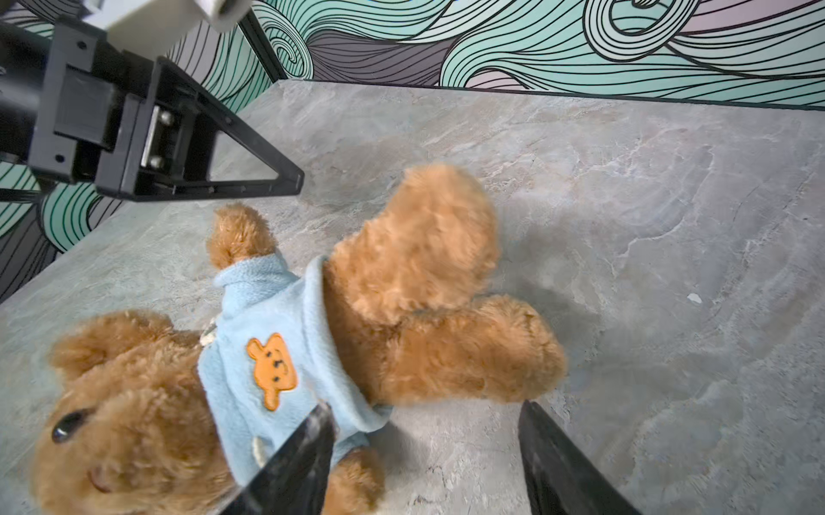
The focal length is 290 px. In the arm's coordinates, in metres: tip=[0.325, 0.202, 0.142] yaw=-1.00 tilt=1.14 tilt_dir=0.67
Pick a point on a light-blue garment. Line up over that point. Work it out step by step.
Light-blue garment: at (273, 303)
Spot straight below the gripper: (461, 458)
Error right in the picture ~ -0.078 m
Error up in the picture ~ 0.054 m
Picture right, in the arm's axes = (cos(yaw), sin(yaw)) = (cos(-1.00), sin(-1.00)) = (0.540, -0.841)
Picture up, in the arm's axes = (-sin(yaw), cos(yaw)) = (0.841, 0.540)
Move = error right * picture right + error up * picture up = -0.078 * (0.540, -0.841) + 0.054 * (0.841, 0.540) = (0.003, 0.095) m
Target = tip + move = (0.325, 0.202) + (0.003, 0.095) = (0.328, 0.297) m
Length of the move = sqrt(0.003**2 + 0.095**2) = 0.095 m
Lined up already (within 0.02 m)? 0.095 >= 0.02, so no
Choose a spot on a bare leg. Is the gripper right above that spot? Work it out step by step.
Bare leg: at (462, 347)
Spot straight below the gripper: (461, 458)
Error right in the picture ~ 0.014 m
Error up in the picture ~ 0.030 m
Picture right, in the arm's axes = (cos(yaw), sin(yaw)) = (cos(-1.00), sin(-1.00)) = (0.540, -0.841)
Picture up, in the arm's axes = (-sin(yaw), cos(yaw)) = (0.841, 0.540)
Move = error right * picture right + error up * picture up = 0.014 * (0.540, -0.841) + 0.030 * (0.841, 0.540) = (0.033, 0.004) m
Target = tip + move = (0.325, 0.202) + (0.033, 0.004) = (0.358, 0.206) m
Length of the move = sqrt(0.033**2 + 0.004**2) = 0.033 m
Lined up (within 0.02 m)? 0.033 >= 0.02, so no
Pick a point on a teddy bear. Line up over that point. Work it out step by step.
Teddy bear: at (371, 335)
Spot straight below the gripper: (461, 458)
Error right in the picture ~ -0.029 m
Error up in the picture ~ 0.038 m
Picture right, in the arm's axes = (cos(yaw), sin(yaw)) = (cos(-1.00), sin(-1.00)) = (0.540, -0.841)
Picture up, in the arm's axes = (-sin(yaw), cos(yaw)) = (0.841, 0.540)
Move = error right * picture right + error up * picture up = -0.029 * (0.540, -0.841) + 0.038 * (0.841, 0.540) = (0.016, 0.045) m
Target = tip + move = (0.325, 0.202) + (0.016, 0.045) = (0.341, 0.247) m
Length of the move = sqrt(0.016**2 + 0.045**2) = 0.048 m
Lined up already (within 0.02 m)? 0.048 >= 0.02, so no
